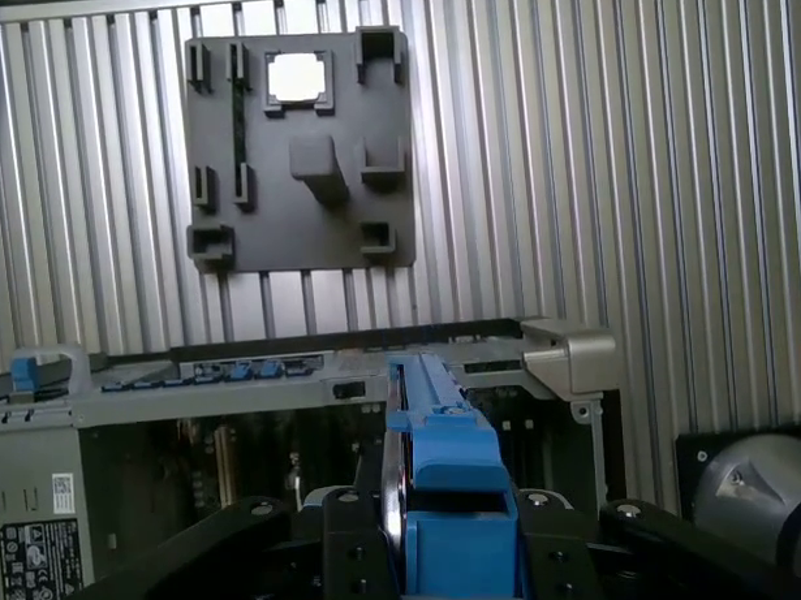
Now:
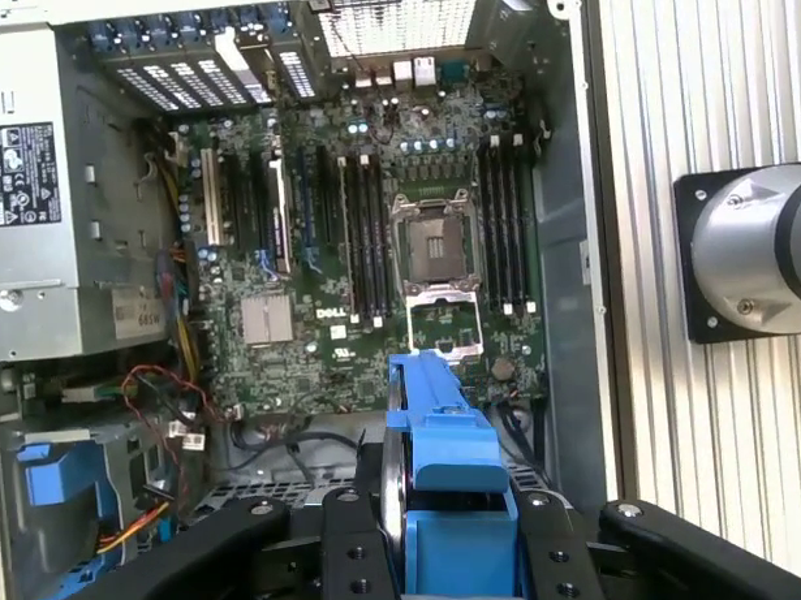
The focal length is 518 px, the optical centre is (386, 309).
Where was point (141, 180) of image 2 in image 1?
[156, 486]
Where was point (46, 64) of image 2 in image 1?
[69, 463]
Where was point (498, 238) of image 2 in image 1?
hidden
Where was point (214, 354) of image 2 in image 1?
out of view
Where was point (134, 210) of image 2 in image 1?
[152, 528]
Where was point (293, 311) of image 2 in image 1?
hidden
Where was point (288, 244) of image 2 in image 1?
hidden
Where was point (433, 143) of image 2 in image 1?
hidden
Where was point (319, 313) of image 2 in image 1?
hidden
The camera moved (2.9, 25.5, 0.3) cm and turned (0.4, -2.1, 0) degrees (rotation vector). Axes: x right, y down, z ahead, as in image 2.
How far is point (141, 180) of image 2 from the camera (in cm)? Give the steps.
Same point in image 1: (156, 486)
Lens distortion: small
With the camera's turn undone = (156, 486) rotated by (-0.4, 2.1, 0) degrees = (178, 487)
Parallax in y = 487 - 180 = 307 px
Pixels from centre = 487 - 309 = 178 px
Depth = (focal length * move down - pixels from centre * move ahead) / parallax = (518 * 25.5 - 178 * 0.3) / 307 = (13209 - 53.4) / 307 = 13155.6 / 307 = 42.9 cm
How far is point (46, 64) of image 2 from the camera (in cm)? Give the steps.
Same point in image 1: (69, 463)
Lens distortion: small
With the camera's turn undone = (69, 463) rotated by (-0.4, 2.1, 0) degrees = (94, 464)
Parallax in y = 464 - 64 = 400 px
Pixels from centre = 464 - 309 = 155 px
Depth = (focal length * move down - pixels from centre * move ahead) / parallax = (518 * 25.5 - 155 * 0.3) / 400 = (13209 - 46.5) / 400 = 13162.5 / 400 = 32.9 cm
